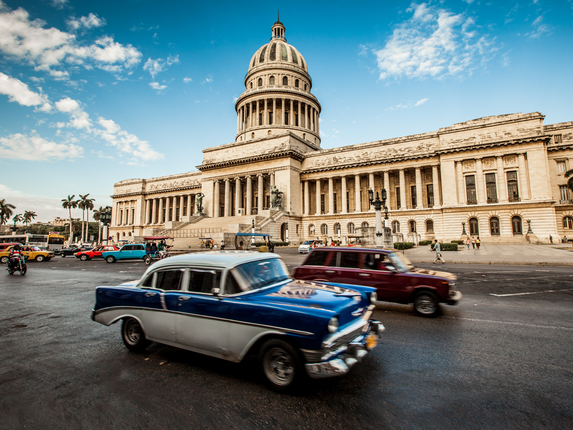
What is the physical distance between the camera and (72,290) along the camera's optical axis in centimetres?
1100

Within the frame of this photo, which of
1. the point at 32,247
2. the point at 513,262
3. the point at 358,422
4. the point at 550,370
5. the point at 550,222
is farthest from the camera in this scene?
the point at 550,222

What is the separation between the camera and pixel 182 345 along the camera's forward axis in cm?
436

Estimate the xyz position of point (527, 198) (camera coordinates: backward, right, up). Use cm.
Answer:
(-3461, 2897, 204)

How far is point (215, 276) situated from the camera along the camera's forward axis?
4.27 meters

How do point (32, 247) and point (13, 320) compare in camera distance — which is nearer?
point (13, 320)

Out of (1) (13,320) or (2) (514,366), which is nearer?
(2) (514,366)

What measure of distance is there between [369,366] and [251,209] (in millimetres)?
46991

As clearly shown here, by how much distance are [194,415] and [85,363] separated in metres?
2.47

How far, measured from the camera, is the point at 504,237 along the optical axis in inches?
1363

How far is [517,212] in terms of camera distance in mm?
34854

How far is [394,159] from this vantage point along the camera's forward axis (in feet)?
144

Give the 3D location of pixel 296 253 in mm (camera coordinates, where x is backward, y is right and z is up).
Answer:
(-29999, 1016, -3888)

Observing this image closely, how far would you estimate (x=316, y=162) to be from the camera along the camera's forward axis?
50250 millimetres

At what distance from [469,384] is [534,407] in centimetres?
65

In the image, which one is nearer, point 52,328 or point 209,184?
point 52,328

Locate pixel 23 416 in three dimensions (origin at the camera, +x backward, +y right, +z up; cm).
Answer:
(-315, -274, -210)

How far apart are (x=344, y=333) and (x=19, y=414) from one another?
361 cm

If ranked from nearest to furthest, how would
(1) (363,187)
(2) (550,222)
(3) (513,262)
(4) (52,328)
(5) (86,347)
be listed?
(5) (86,347) → (4) (52,328) → (3) (513,262) → (2) (550,222) → (1) (363,187)

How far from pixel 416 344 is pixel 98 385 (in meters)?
4.78

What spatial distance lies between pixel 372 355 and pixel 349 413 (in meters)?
1.66

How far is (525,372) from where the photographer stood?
390cm

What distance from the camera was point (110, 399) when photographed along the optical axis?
344cm
